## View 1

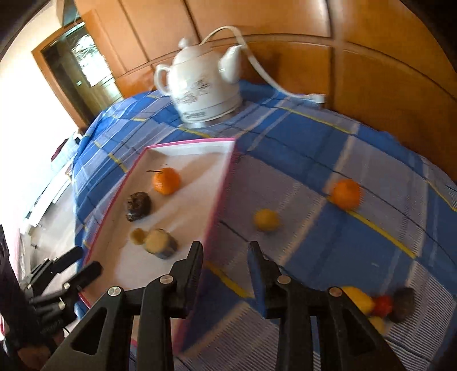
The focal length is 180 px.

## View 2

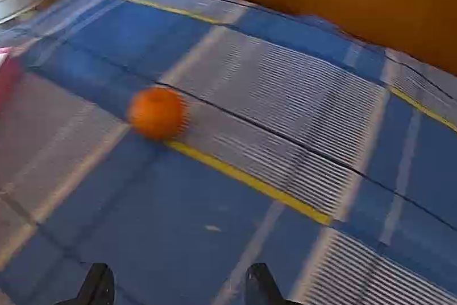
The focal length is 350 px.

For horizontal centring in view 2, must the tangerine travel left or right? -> right
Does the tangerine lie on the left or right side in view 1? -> right
